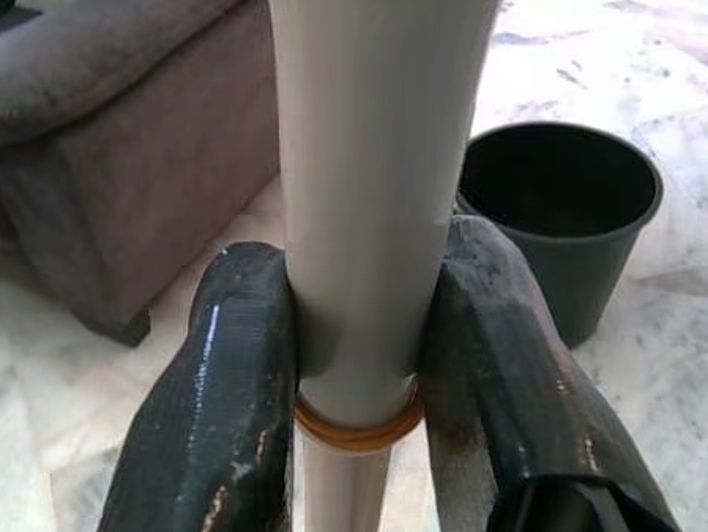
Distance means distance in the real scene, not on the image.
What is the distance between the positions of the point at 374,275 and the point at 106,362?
3.458ft

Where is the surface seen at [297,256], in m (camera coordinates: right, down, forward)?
(-0.007, -0.001, 0.081)

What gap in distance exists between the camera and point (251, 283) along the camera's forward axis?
80 mm

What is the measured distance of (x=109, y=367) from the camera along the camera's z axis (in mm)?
1028

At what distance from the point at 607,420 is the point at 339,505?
0.075 m

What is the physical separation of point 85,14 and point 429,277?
0.866 metres

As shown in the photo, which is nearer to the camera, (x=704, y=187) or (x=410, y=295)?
(x=410, y=295)

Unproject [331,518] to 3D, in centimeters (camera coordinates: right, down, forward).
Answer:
(-0.5, 5.1, 13.3)

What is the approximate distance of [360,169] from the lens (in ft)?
0.222

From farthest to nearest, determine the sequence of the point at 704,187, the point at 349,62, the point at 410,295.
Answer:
the point at 704,187 → the point at 410,295 → the point at 349,62

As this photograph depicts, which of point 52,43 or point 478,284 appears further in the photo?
point 52,43

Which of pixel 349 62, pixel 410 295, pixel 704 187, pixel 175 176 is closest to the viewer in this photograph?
pixel 349 62

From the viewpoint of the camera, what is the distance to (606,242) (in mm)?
797

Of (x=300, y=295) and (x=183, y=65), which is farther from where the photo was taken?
(x=183, y=65)

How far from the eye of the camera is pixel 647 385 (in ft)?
3.090

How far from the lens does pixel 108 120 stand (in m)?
0.794

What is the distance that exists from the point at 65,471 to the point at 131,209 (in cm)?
38.6

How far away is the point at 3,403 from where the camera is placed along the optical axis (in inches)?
39.14

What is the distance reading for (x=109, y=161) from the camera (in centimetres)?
81.4

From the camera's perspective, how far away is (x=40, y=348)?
1070 millimetres

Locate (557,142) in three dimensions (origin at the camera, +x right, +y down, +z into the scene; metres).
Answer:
(0.301, -0.184, 0.969)

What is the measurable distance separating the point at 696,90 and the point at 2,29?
143.4 centimetres
